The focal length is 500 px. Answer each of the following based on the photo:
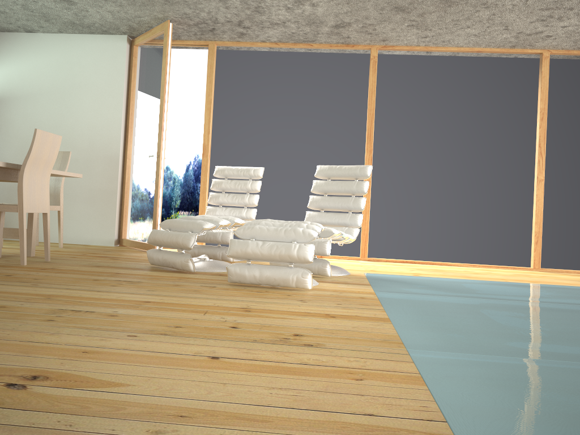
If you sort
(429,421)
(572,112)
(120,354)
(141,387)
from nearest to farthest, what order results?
(429,421), (141,387), (120,354), (572,112)

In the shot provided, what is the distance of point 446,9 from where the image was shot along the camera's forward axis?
465cm

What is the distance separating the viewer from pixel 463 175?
5.61m

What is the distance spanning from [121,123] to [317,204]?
104 inches

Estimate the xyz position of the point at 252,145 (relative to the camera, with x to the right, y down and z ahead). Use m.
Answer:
(-0.43, -0.66, 5.82)

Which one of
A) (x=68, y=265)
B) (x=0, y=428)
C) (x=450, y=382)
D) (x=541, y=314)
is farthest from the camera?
(x=68, y=265)

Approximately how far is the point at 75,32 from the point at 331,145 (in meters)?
3.25

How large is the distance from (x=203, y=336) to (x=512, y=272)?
427 cm

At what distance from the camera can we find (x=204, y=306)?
2.53 m

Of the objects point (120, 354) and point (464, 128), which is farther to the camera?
point (464, 128)

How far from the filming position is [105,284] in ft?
9.94

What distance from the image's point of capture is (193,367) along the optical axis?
155cm

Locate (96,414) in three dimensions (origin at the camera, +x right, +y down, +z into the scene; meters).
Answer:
(-0.45, 0.49, 1.16)

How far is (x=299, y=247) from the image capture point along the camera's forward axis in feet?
10.4

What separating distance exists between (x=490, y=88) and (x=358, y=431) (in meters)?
5.24

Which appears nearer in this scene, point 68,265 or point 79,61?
point 68,265

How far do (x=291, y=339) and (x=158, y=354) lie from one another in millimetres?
529

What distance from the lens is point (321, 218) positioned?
455cm

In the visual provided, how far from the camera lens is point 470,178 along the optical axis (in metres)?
5.60

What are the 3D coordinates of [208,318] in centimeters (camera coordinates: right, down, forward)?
(-37, 52, 226)

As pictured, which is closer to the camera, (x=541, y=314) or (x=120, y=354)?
(x=120, y=354)

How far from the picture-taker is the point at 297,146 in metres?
5.77

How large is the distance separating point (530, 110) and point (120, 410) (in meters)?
5.55
